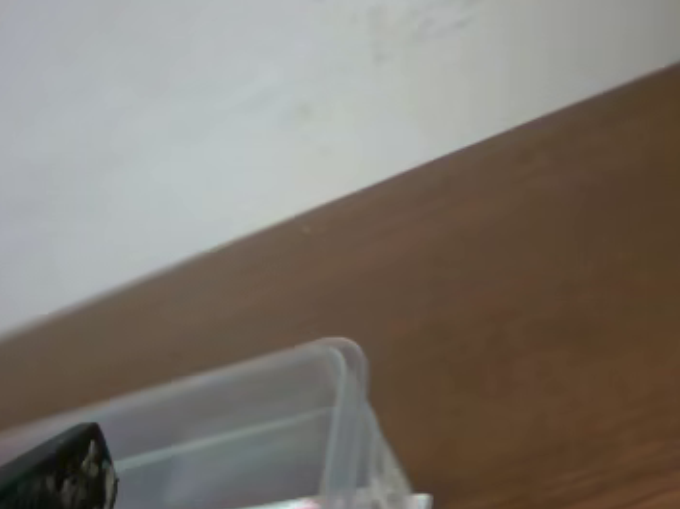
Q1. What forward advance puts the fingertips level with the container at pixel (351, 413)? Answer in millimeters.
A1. About 100 millimeters.

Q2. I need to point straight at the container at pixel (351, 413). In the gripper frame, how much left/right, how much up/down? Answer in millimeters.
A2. 22 millimeters to the left; 79 millimeters down.

